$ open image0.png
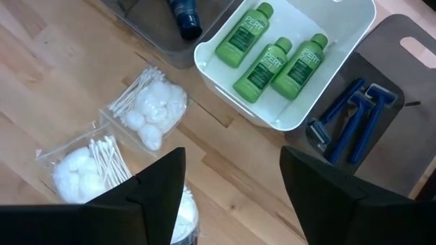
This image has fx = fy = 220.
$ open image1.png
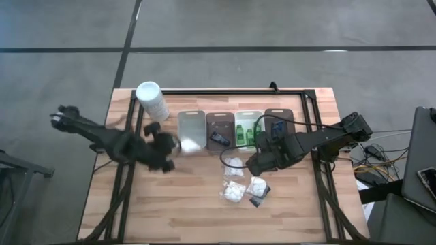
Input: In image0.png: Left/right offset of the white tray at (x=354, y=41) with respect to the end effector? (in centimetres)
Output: right by 15.1
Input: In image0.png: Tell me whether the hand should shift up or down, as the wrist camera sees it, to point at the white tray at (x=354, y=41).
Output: up
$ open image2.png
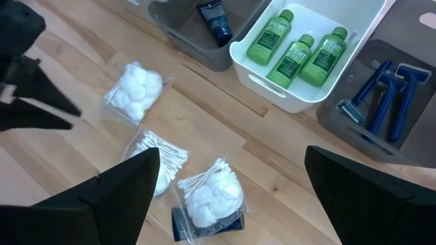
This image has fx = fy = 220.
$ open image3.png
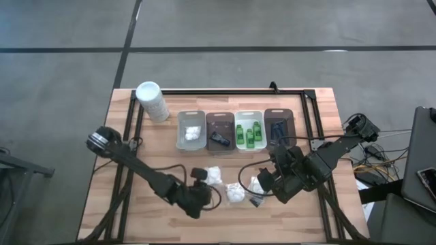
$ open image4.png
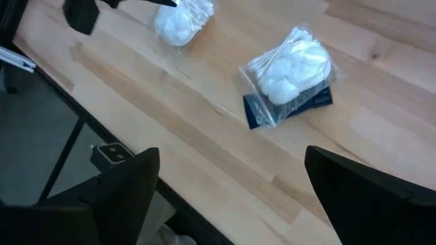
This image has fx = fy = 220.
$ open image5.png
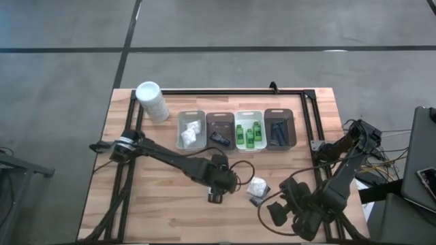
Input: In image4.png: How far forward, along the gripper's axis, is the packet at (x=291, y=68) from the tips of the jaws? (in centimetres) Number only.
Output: 15.3
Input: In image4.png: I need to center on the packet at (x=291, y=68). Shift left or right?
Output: right
